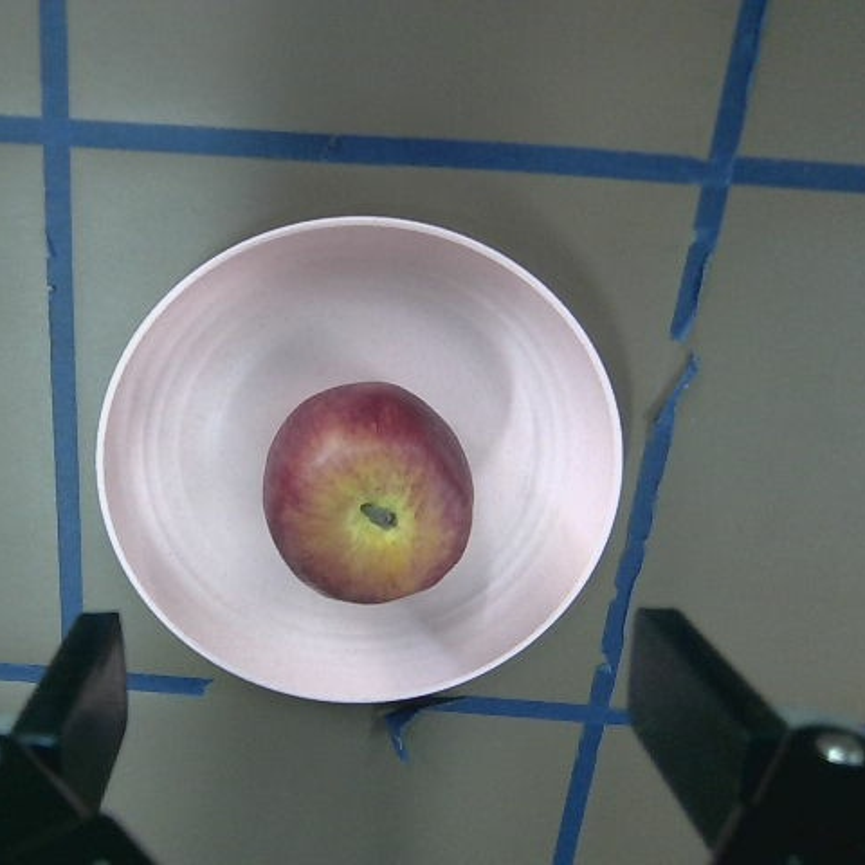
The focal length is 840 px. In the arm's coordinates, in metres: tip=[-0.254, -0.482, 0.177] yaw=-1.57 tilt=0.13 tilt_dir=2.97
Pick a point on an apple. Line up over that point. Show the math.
Apple: at (368, 494)
Spot straight below the gripper: (365, 425)
Offset right in the picture: about 0.001 m
Offset up in the picture: about -0.019 m
Picture right, in the arm's axes = (cos(yaw), sin(yaw)) = (cos(-1.57), sin(-1.57)) = (0.001, -1.000)
Picture up, in the arm's axes = (-sin(yaw), cos(yaw)) = (1.000, 0.001)
Move = offset right * picture right + offset up * picture up = 0.001 * (0.001, -1.000) + (-0.019) * (1.000, 0.001) = (-0.019, -0.001) m
Goal = tip + move = (-0.254, -0.482) + (-0.019, -0.001) = (-0.273, -0.483) m
Distance to move = sqrt((-0.019)^2 + (-0.001)^2) = 0.019 m
Already lined up (within 0.02 m)? 0.019 < 0.02, so yes
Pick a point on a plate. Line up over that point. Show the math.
Plate: at (321, 305)
Spot straight below the gripper: (365, 425)
Offset right in the picture: about -0.016 m
Offset up in the picture: about 0.029 m
Picture right, in the arm's axes = (cos(yaw), sin(yaw)) = (cos(-1.57), sin(-1.57)) = (0.001, -1.000)
Picture up, in the arm's axes = (-sin(yaw), cos(yaw)) = (1.000, 0.001)
Move = offset right * picture right + offset up * picture up = -0.016 * (0.001, -1.000) + 0.029 * (1.000, 0.001) = (0.029, 0.016) m
Goal = tip + move = (-0.254, -0.482) + (0.029, 0.016) = (-0.225, -0.466) m
Distance to move = sqrt(0.029^2 + 0.016^2) = 0.033 m
Already lined up (within 0.02 m)? 0.033 >= 0.02, so no
